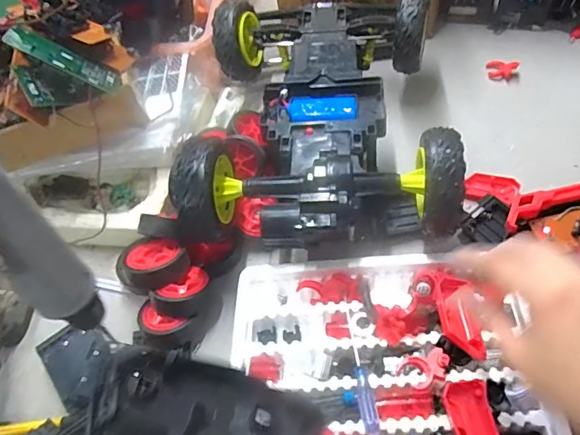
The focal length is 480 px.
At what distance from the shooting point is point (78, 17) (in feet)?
1.573

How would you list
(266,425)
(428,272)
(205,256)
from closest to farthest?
(266,425) < (428,272) < (205,256)

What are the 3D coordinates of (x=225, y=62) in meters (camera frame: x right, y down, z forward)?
(-0.075, -0.184, 0.574)

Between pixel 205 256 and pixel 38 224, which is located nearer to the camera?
pixel 38 224

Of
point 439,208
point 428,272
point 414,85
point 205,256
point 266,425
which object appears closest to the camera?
point 266,425

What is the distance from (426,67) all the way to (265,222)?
36.1 cm

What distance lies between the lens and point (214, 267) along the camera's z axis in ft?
1.582

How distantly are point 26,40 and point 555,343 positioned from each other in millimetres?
478

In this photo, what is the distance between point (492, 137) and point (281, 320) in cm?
33.4

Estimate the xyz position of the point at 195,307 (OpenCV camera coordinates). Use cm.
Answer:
(-8.8, 8.6, 47.2)

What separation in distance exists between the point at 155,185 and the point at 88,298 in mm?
265

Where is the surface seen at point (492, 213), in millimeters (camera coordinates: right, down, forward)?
(209, -4, 482)

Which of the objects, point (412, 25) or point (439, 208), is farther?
point (412, 25)

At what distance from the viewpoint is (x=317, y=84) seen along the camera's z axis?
518mm

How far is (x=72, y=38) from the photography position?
0.474 metres

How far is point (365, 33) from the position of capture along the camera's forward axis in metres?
0.574

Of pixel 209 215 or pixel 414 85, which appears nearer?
pixel 209 215

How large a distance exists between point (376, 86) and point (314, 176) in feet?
0.505

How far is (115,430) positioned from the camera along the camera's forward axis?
0.282 meters

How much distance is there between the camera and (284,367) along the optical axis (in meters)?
0.427

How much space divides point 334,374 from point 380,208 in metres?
0.179

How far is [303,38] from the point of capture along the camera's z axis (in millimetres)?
561

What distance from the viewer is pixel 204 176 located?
0.408m
